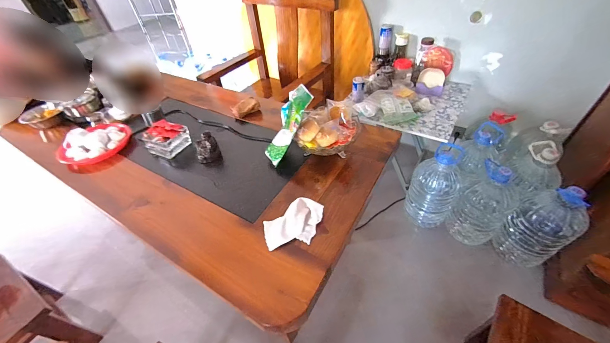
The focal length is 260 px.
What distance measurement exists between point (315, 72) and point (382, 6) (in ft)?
1.836

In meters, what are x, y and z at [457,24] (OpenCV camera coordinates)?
(0.792, -0.764, 1.335)

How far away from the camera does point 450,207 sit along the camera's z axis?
1287 millimetres

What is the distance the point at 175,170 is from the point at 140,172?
0.126 metres

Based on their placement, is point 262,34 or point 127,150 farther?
point 262,34

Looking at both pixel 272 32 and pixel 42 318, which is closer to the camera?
pixel 42 318

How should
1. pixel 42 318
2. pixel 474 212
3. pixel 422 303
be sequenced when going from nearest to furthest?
1. pixel 42 318
2. pixel 474 212
3. pixel 422 303

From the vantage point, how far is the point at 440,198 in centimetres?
130.9

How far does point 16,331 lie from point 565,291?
214.7 cm

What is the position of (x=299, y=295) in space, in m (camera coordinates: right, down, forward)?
(-0.013, 0.278, 0.578)

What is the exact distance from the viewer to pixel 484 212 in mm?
1184

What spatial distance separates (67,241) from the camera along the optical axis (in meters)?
1.513

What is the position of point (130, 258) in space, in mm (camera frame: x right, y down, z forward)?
(-1059, 526, 1555)

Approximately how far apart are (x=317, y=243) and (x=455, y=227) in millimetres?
1004

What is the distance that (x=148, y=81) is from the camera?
1281 millimetres

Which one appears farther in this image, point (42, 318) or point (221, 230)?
point (42, 318)

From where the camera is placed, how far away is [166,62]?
91.17 inches

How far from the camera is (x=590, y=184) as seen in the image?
119.5 cm

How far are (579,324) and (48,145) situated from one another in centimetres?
253.9

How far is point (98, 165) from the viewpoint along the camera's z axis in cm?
95.9

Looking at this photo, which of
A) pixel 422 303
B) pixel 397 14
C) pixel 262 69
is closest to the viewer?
pixel 422 303

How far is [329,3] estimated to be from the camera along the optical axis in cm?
139.6

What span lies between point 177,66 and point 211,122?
5.316 feet
